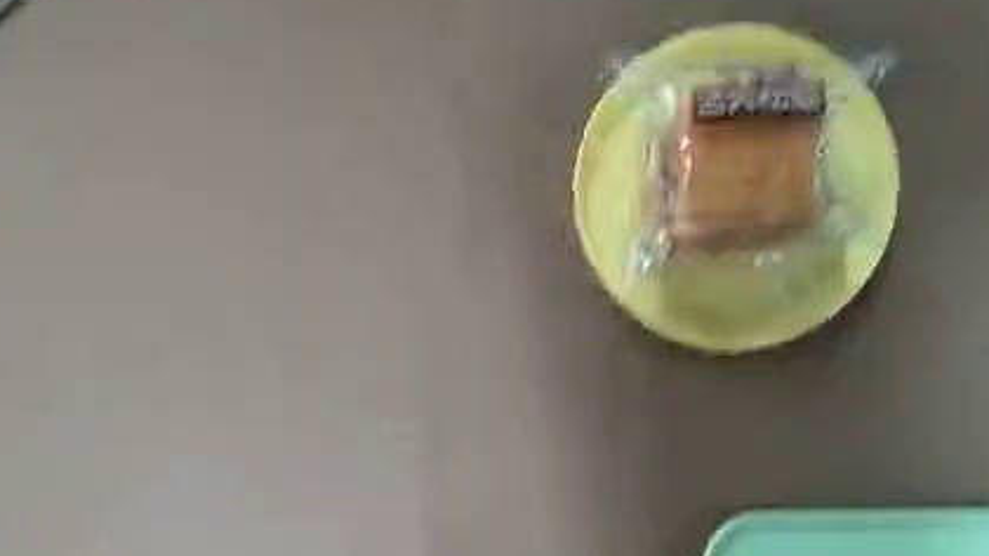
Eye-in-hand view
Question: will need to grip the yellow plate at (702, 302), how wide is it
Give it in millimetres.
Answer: About 186 millimetres

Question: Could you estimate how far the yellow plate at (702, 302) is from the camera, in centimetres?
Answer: About 54 centimetres

